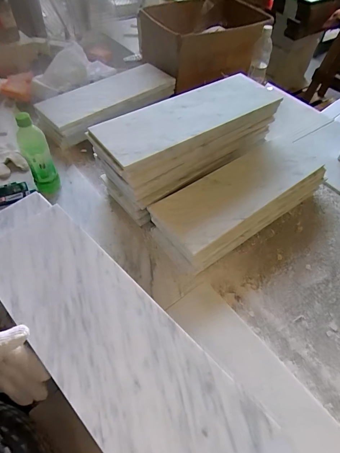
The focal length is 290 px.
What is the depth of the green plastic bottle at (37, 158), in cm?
68.4
